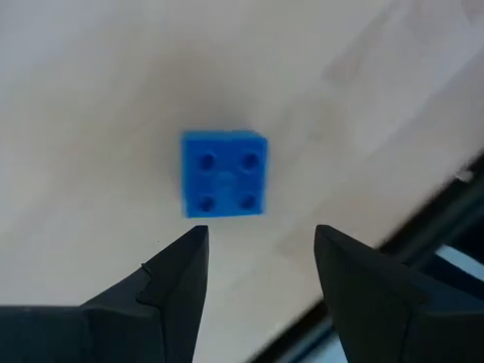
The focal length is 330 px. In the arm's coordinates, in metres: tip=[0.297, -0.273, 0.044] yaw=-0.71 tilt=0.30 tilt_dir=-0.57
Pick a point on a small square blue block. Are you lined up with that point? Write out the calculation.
Small square blue block: at (224, 174)
Going straight down, the gripper lands at: (232, 213)
Offset right in the picture: about -0.003 m
Offset up in the picture: about 0.016 m
Picture right, in the arm's axes = (cos(yaw), sin(yaw)) = (cos(-0.71), sin(-0.71)) = (0.758, -0.652)
Picture up, in the arm's axes = (-sin(yaw), cos(yaw)) = (0.652, 0.758)
Move = offset right * picture right + offset up * picture up = -0.003 * (0.758, -0.652) + 0.016 * (0.652, 0.758) = (0.008, 0.014) m
Target = tip + move = (0.297, -0.273) + (0.008, 0.014) = (0.305, -0.259) m
Length of the move = sqrt(0.008^2 + 0.014^2) = 0.016 m
Lined up (within 0.02 m)? 0.016 < 0.02, so yes
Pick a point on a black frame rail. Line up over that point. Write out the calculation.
Black frame rail: at (466, 203)
Going straight down, the gripper lands at: (232, 213)
Offset right in the picture: about 0.137 m
Offset up in the picture: about -0.013 m (as if seen from straight overhead; perspective puts the point's pixel above the landing spot)
Picture right, in the arm's axes = (cos(yaw), sin(yaw)) = (cos(-0.71), sin(-0.71)) = (0.758, -0.652)
Picture up, in the arm's axes = (-sin(yaw), cos(yaw)) = (0.652, 0.758)
Move = offset right * picture right + offset up * picture up = 0.137 * (0.758, -0.652) + (-0.013) * (0.652, 0.758) = (0.095, -0.099) m
Target = tip + move = (0.297, -0.273) + (0.095, -0.099) = (0.392, -0.372) m
Length of the move = sqrt(0.095^2 + (-0.099)^2) = 0.137 m
Lined up already (within 0.02 m)? 0.137 >= 0.02, so no
